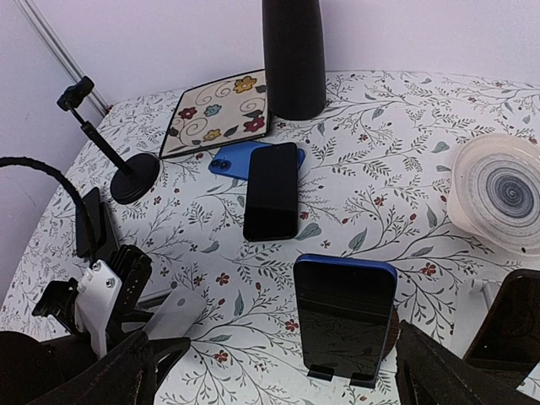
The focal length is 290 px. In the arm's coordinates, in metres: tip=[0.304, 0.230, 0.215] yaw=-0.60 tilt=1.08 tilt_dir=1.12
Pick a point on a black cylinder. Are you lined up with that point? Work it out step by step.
Black cylinder: pixel (294, 59)
Going straight down, the gripper lands at: (327, 364)
Offset right in the image ≈ 0.014 m (as if seen from straight overhead; perspective puts the point's pixel left of the landing spot)
Offset up in the image ≈ 0.355 m
Image right, in the arm's axes = (cos(yaw), sin(yaw)) = (cos(-0.60), sin(-0.60)) = (0.825, -0.565)
Image up, in the arm's axes = (-sin(yaw), cos(yaw)) = (0.565, 0.825)
Move = offset right · image right + offset up · image up = 0.014 · (0.825, -0.565) + 0.355 · (0.565, 0.825) = (0.212, 0.285) m
New position = tip + move = (0.304, 0.230) + (0.212, 0.285) = (0.516, 0.515) m
Length of the move = √(0.212² + 0.285²) = 0.355 m
Lined up (within 0.02 m)? 0.355 ≥ 0.02, so no
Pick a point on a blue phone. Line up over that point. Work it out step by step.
Blue phone: pixel (226, 160)
Going straight down, the gripper lands at: (327, 364)
Offset right in the image ≈ -0.126 m
Offset up in the image ≈ 0.301 m
Image right, in the arm's axes = (cos(yaw), sin(yaw)) = (cos(-0.60), sin(-0.60)) = (0.825, -0.565)
Image up, in the arm's axes = (-sin(yaw), cos(yaw)) = (0.565, 0.825)
Move = offset right · image right + offset up · image up = -0.126 · (0.825, -0.565) + 0.301 · (0.565, 0.825) = (0.066, 0.320) m
New position = tip + move = (0.304, 0.230) + (0.066, 0.320) = (0.370, 0.550) m
Length of the move = √(0.066² + 0.320²) = 0.327 m
Lined up before moving (within 0.02 m)? 0.327 ≥ 0.02, so no
